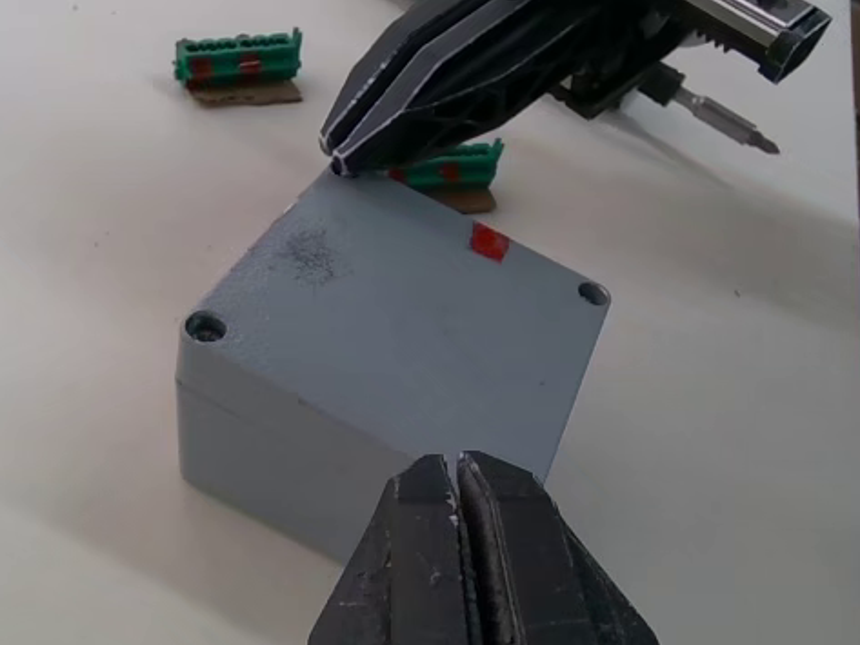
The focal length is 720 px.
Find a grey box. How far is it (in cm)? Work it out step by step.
Position in the image: (362, 344)
Edge pixels: (211, 291), (550, 463)
Span in pixels = √((550 - 211)² + (463 - 291)²) = 380 px
Real span ≈ 7.4 cm
Depth = focal length · real span / span in pixels = 720 · 7.4 / 380 = 14.0 cm
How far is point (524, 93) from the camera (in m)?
0.177
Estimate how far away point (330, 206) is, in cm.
16.5
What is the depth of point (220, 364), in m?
0.137
